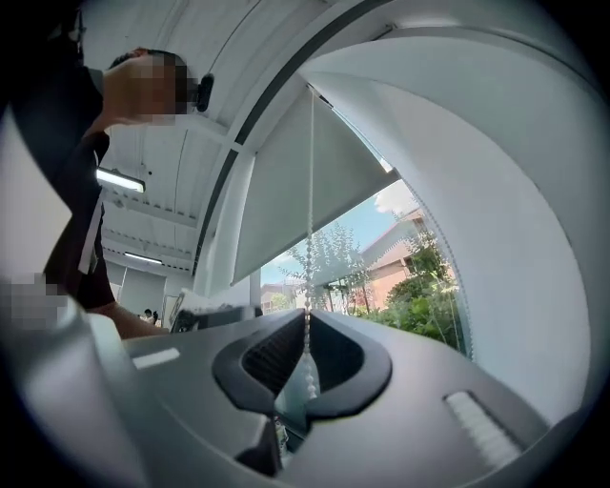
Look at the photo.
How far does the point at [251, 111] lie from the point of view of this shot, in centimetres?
Somewhere near 104.4 cm.
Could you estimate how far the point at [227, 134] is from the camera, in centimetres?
112.8 cm, roughly.
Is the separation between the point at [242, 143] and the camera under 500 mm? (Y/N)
N
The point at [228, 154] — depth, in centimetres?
It's about 136.5 cm away.
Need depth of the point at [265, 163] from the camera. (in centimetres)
Looks like 84.3 cm.
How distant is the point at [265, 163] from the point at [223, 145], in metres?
0.869 m or so.
